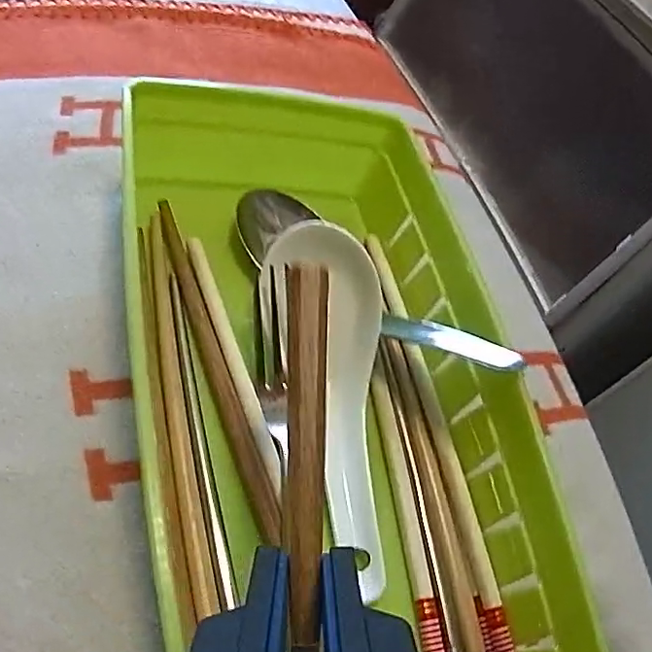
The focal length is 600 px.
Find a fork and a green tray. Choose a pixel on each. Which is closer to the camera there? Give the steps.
Fork: at (272, 417), depth ≈ 18.6 cm
Green tray: at (196, 145), depth ≈ 21.8 cm
Depths: 18.6 < 21.8
Answer: fork
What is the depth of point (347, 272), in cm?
19.6
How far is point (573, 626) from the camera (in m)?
0.15
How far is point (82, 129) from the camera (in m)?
0.23
